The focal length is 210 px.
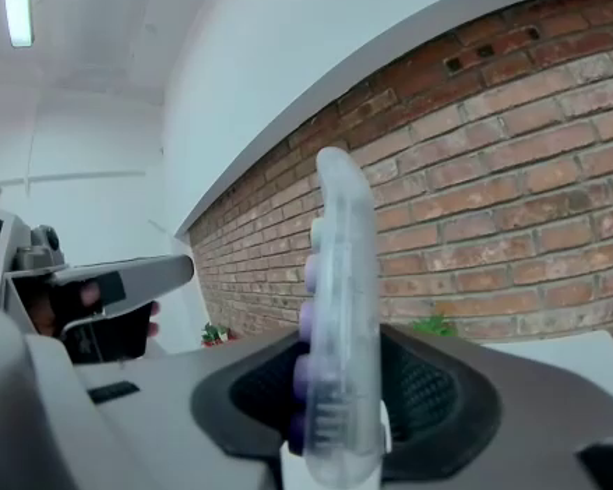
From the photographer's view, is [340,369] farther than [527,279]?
No

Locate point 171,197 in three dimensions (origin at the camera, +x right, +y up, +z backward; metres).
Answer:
(-1.222, 0.394, -1.756)

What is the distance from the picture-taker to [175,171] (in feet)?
5.03

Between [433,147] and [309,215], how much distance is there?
1.397 feet

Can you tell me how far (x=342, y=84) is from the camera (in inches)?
16.25

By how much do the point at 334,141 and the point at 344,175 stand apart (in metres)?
0.52

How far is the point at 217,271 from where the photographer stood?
59.17 inches

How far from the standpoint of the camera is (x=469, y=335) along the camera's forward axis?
374 mm

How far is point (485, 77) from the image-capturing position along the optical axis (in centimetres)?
24.3

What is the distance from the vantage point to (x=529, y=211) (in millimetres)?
251

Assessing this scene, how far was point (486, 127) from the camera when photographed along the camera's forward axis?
0.27 m

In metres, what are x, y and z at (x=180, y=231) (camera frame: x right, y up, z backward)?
(-1.101, 0.103, -1.769)

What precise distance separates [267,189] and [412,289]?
65.2 centimetres

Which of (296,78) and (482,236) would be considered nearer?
(482,236)

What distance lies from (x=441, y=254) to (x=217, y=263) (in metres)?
1.41

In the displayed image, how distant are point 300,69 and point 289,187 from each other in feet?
1.28

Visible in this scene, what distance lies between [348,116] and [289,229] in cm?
43.5

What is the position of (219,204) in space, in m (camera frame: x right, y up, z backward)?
(-0.531, 0.237, -1.257)

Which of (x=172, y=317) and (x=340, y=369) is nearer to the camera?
(x=340, y=369)

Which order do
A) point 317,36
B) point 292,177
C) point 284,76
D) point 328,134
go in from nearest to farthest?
point 317,36, point 284,76, point 328,134, point 292,177

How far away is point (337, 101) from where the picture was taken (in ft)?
1.69

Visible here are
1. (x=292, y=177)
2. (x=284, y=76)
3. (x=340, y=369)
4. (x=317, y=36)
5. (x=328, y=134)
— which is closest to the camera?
(x=340, y=369)

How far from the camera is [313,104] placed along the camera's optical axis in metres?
0.48
